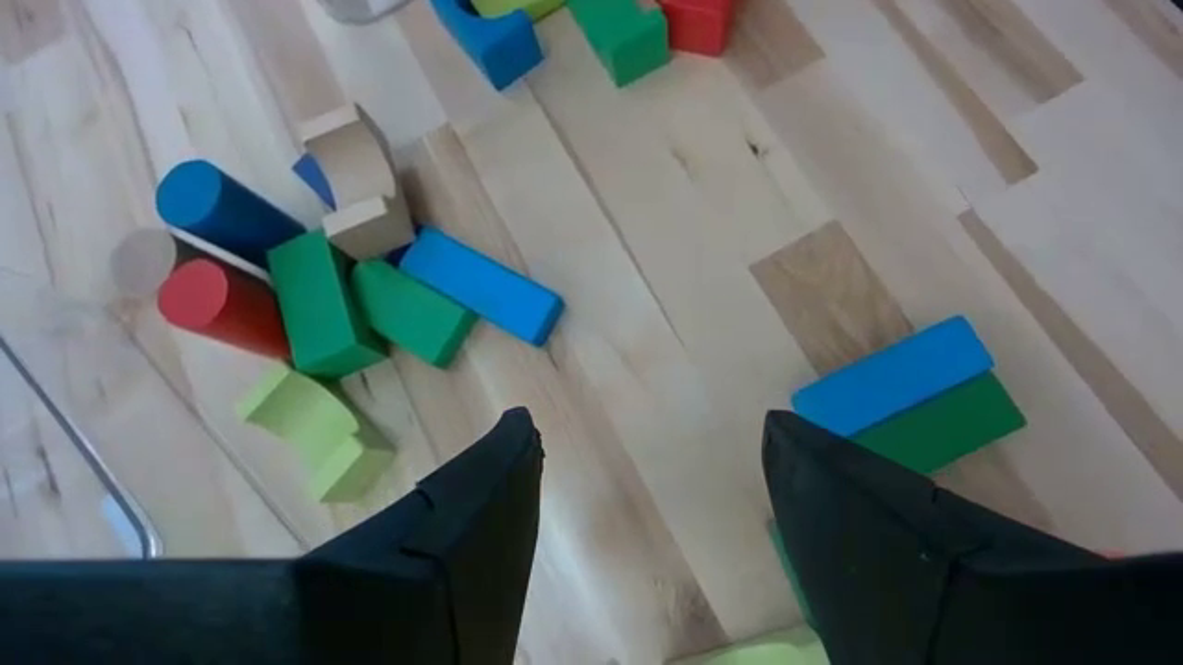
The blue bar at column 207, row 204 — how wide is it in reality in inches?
1.1 inches
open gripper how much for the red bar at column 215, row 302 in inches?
1.1 inches
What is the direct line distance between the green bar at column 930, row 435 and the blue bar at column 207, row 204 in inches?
12.0 inches
